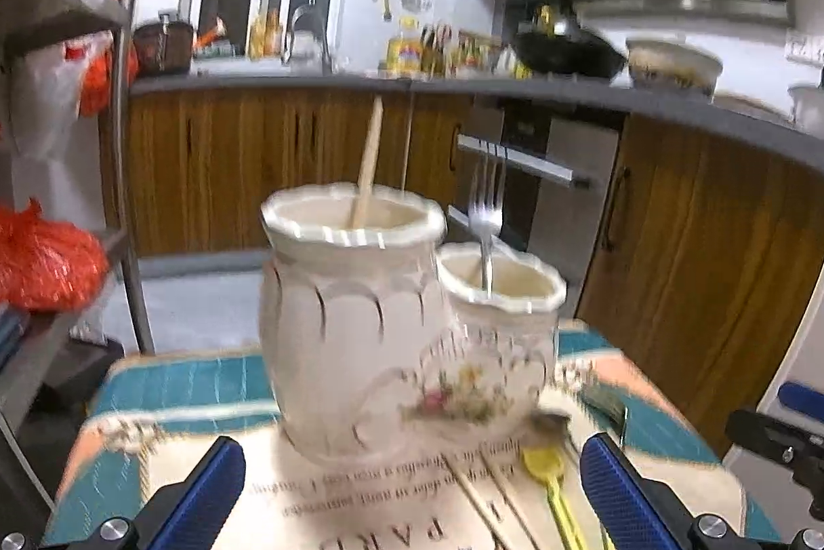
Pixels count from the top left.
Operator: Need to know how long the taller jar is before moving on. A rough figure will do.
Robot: 149 mm
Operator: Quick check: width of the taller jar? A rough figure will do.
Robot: 91 mm
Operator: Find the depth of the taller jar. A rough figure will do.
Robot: 168 mm
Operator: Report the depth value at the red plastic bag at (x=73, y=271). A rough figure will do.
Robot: 416 mm
